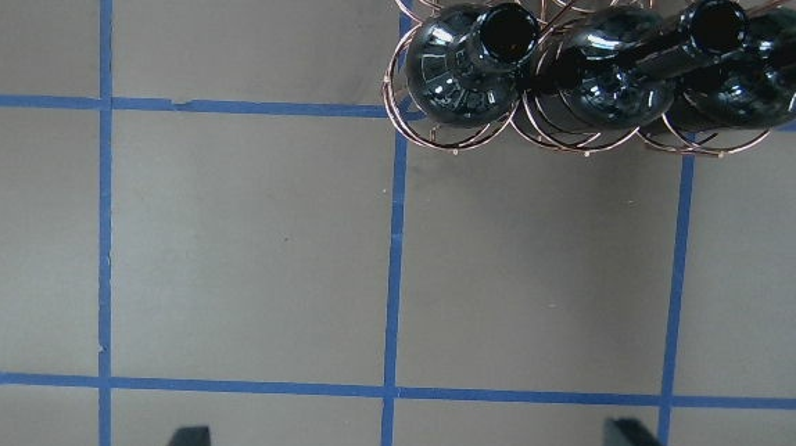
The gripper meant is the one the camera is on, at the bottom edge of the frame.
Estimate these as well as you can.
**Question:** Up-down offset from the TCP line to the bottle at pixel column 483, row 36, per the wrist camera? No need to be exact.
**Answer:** up: 0.12 metres

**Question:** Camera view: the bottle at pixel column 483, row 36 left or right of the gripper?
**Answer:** right

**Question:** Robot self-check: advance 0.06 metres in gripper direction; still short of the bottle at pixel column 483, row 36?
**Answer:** yes

